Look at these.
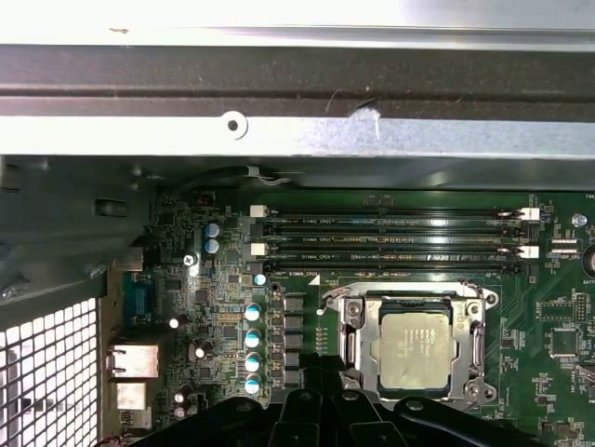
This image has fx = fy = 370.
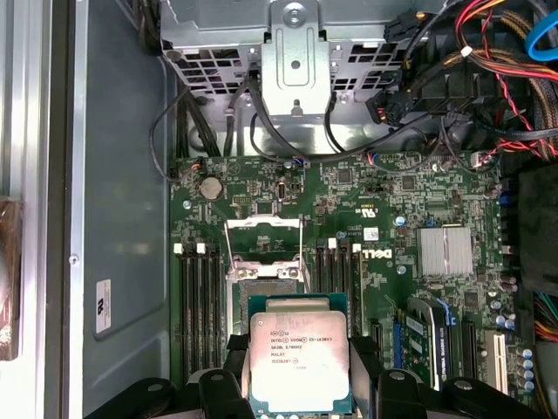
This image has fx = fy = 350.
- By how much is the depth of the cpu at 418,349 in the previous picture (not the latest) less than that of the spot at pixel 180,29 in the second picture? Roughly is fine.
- 4 centimetres
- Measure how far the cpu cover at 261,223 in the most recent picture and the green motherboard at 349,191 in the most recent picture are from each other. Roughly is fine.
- 9 centimetres
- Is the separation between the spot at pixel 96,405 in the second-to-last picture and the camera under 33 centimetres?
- Yes
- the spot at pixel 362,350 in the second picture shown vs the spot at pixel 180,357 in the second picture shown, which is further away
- The spot at pixel 180,357 in the second picture shown
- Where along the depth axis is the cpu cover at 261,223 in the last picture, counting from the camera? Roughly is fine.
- 32 centimetres
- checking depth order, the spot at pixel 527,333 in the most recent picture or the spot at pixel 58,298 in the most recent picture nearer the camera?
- The spot at pixel 58,298 in the most recent picture
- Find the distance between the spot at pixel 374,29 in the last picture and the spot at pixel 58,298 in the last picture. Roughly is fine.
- 26 centimetres
